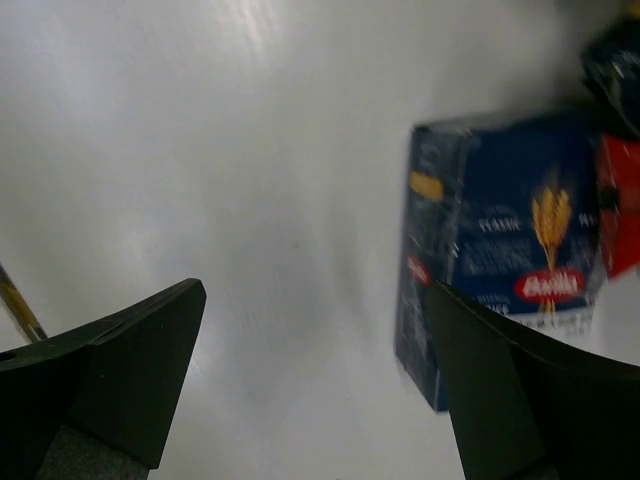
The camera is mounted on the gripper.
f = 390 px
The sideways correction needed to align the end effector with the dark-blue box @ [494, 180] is 10.4cm to the right.
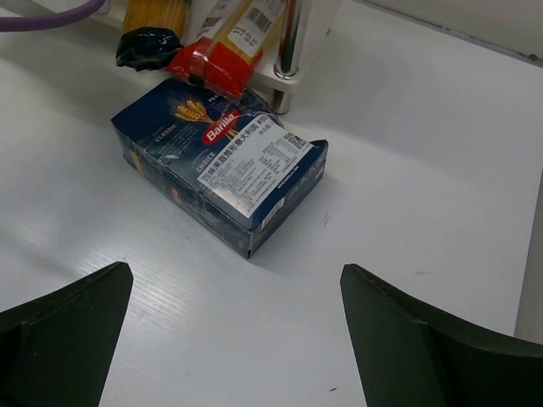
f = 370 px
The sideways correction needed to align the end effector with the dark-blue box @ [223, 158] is 2.1cm to the left.
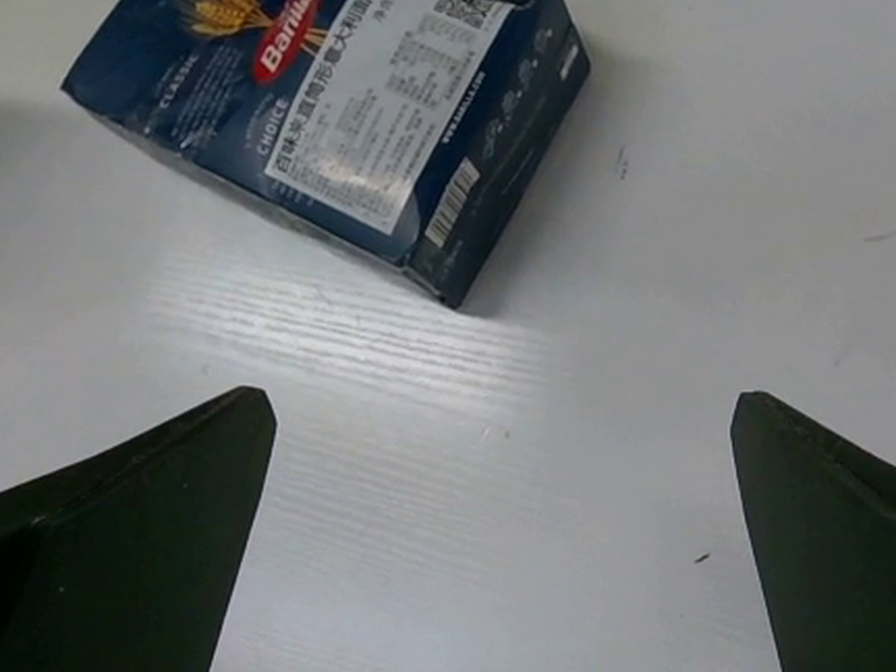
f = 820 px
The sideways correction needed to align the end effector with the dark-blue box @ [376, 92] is 5.8cm to the left.
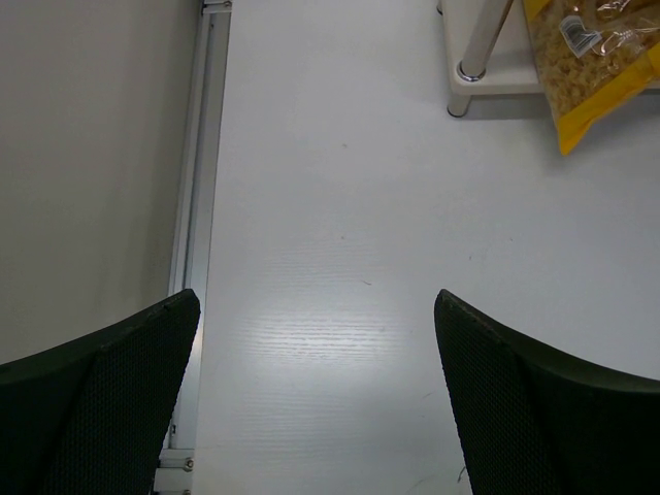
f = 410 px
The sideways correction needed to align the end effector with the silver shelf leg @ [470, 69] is 14.8cm to the right.
